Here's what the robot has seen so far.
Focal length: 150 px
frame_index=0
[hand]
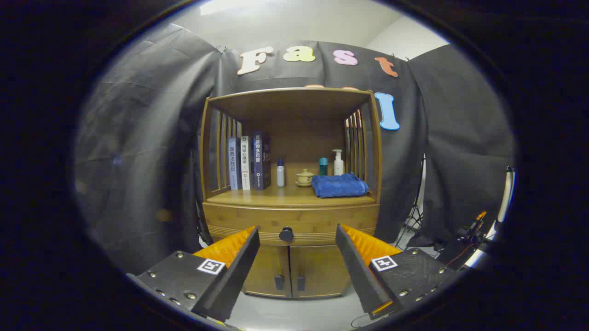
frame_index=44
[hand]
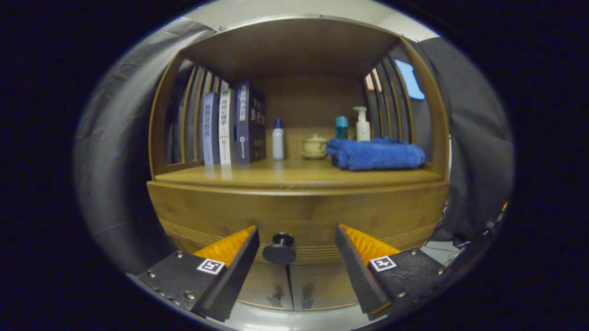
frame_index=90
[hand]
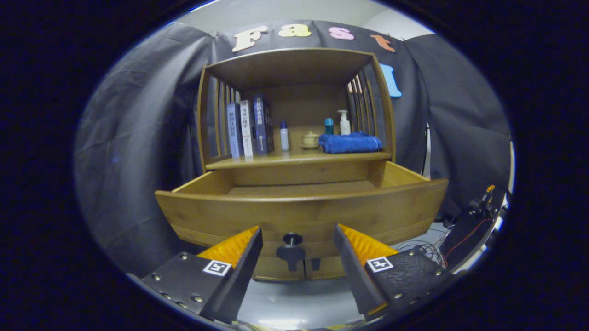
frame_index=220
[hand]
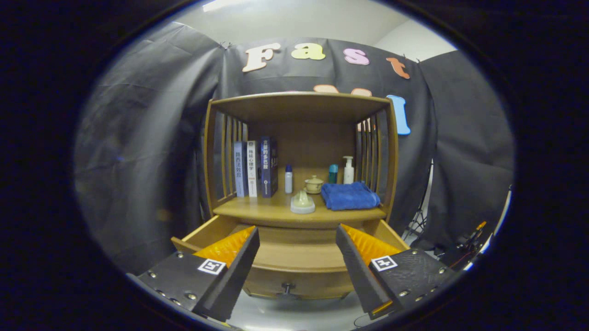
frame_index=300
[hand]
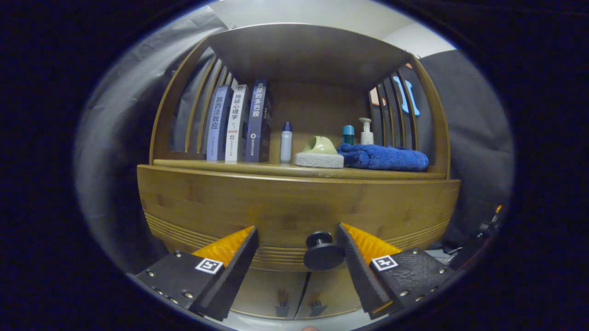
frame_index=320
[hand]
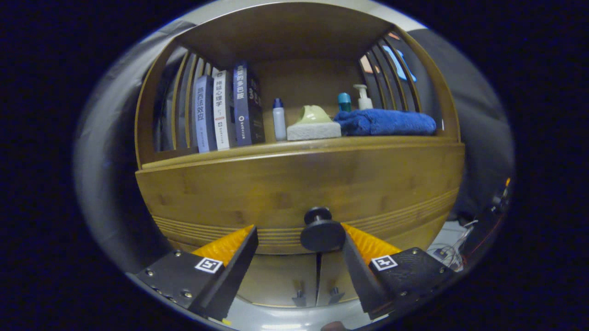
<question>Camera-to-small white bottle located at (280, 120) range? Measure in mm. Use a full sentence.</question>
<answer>In this image, the depth of the small white bottle located at (280, 120) is roughly 377mm.</answer>
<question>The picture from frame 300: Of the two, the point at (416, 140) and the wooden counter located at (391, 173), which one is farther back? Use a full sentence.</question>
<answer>Measured from the camera, the farther of the point at (416, 140) and the wooden counter located at (391, 173) is the point at (416, 140).</answer>
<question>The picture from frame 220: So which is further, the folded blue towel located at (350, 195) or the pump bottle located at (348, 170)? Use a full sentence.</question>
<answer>Of the folded blue towel located at (350, 195) and the pump bottle located at (348, 170), the one with the larger depth is the pump bottle.</answer>
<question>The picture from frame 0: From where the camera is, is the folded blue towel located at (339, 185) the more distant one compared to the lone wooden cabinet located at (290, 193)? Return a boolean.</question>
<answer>false</answer>
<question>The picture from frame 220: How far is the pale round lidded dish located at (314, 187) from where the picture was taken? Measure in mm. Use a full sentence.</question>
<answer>The camera depth at the pale round lidded dish located at (314, 187) is 618mm.</answer>
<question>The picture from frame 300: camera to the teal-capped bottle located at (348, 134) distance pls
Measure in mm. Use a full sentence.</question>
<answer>Along the camera's viewing axis, the teal-capped bottle located at (348, 134) is 430mm out.</answer>
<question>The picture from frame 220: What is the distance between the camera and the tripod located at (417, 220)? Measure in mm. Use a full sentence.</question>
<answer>Measured from the camera, the tripod located at (417, 220) is 972mm away.</answer>
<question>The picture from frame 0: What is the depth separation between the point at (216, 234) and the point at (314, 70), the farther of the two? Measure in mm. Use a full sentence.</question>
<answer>From the camera, the point at (314, 70) is more distant than the point at (216, 234) by 385mm.</answer>
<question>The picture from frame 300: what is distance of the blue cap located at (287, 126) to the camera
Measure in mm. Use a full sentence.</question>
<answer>From the lens, the blue cap located at (287, 126) is about 429mm away.</answer>
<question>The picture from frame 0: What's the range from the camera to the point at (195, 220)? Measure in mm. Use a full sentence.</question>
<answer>Looking through the camera, the point at (195, 220) is about 716mm away.</answer>
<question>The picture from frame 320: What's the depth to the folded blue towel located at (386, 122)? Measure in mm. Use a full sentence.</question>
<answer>The distance between the lens and the folded blue towel located at (386, 122) is 188mm.</answer>
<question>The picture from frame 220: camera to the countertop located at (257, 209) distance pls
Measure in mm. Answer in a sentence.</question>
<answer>The distance from the camera to the countertop located at (257, 209) comes out to 449mm.</answer>
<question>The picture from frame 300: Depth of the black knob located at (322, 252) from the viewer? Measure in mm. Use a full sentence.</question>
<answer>From the lens, the black knob located at (322, 252) is about 113mm away.</answer>
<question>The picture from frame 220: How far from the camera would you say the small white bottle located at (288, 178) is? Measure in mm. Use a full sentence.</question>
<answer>The camera depth at the small white bottle located at (288, 178) is 634mm.</answer>
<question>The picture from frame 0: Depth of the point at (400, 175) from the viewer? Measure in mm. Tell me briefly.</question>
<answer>The point at (400, 175) appears at a camera distance of 830mm.</answer>
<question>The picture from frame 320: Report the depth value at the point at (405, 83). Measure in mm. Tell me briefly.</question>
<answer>The depth of the point at (405, 83) is 489mm.</answer>
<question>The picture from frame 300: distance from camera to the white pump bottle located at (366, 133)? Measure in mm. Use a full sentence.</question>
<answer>Measured from the camera, the white pump bottle located at (366, 133) is 444mm away.</answer>
